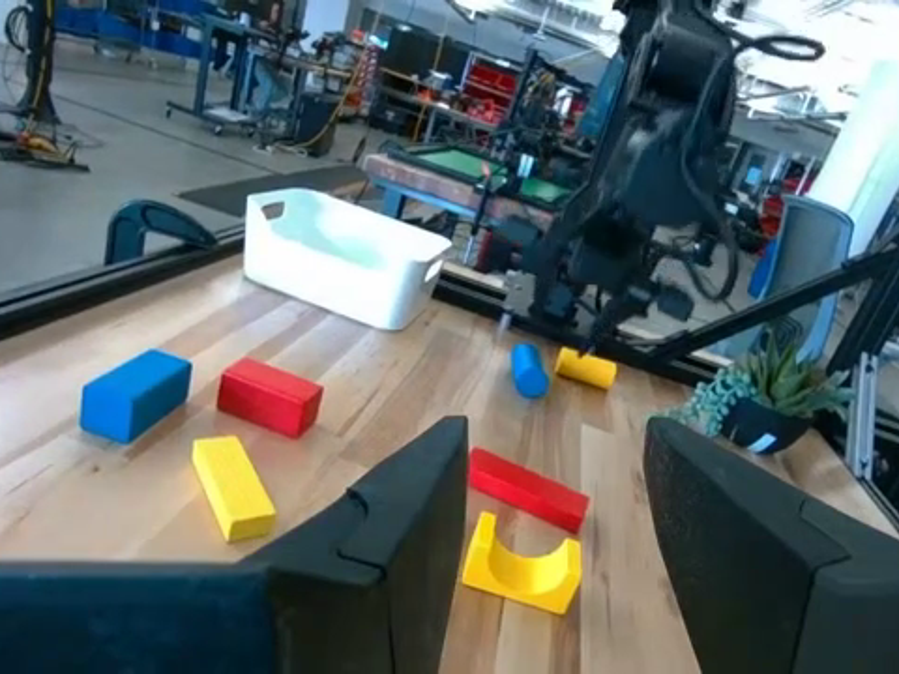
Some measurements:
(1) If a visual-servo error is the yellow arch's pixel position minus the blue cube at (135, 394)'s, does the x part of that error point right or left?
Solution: right
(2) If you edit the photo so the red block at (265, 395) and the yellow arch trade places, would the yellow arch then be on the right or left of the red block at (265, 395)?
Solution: left
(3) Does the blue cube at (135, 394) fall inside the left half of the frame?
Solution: yes
